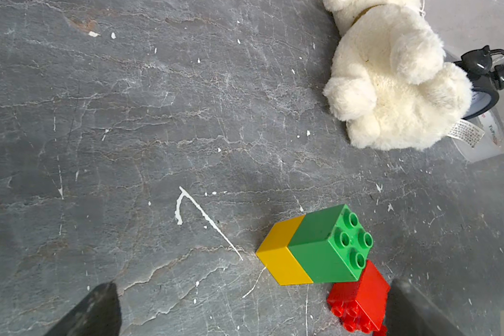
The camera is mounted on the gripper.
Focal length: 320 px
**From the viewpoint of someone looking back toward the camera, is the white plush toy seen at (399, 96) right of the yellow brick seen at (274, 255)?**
No

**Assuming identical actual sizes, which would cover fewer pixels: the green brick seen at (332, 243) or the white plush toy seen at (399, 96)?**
The white plush toy

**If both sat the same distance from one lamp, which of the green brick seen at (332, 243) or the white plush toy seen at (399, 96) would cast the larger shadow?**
The white plush toy

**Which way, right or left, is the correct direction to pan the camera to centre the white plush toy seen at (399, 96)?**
Right

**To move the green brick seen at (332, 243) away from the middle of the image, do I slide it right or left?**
Right

